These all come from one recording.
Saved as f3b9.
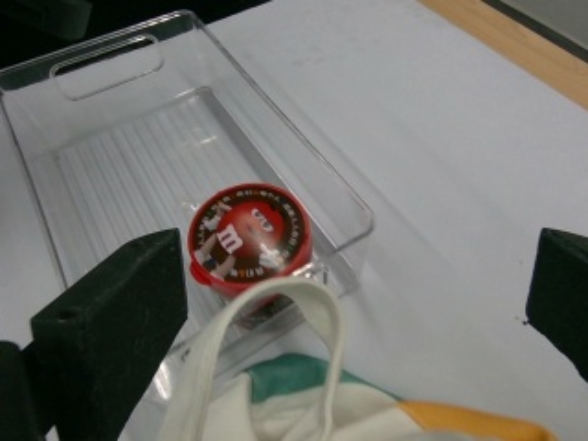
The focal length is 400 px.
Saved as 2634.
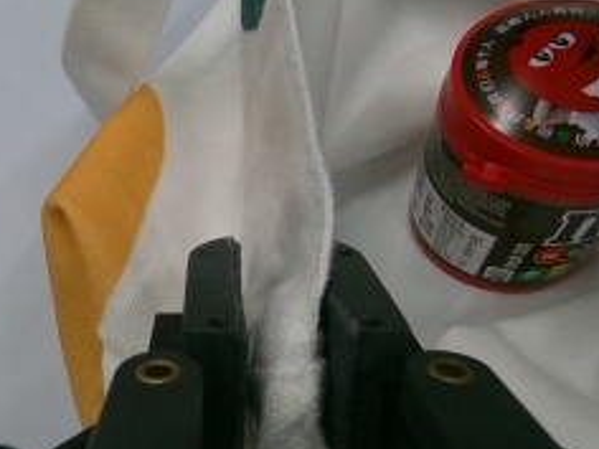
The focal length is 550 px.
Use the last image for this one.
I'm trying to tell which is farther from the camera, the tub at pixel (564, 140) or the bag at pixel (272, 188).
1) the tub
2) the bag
1) the tub
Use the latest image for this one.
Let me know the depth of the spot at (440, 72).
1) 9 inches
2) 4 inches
1) 9 inches
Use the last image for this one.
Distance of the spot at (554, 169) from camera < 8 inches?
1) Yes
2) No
1) Yes
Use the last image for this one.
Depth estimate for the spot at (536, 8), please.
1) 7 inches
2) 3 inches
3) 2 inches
1) 7 inches
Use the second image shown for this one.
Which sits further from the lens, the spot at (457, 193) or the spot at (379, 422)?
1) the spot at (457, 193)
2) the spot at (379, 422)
1) the spot at (457, 193)
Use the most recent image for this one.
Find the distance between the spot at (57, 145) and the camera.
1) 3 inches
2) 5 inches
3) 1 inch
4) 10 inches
4) 10 inches
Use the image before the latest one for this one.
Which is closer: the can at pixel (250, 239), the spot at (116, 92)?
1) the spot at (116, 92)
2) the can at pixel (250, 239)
2) the can at pixel (250, 239)
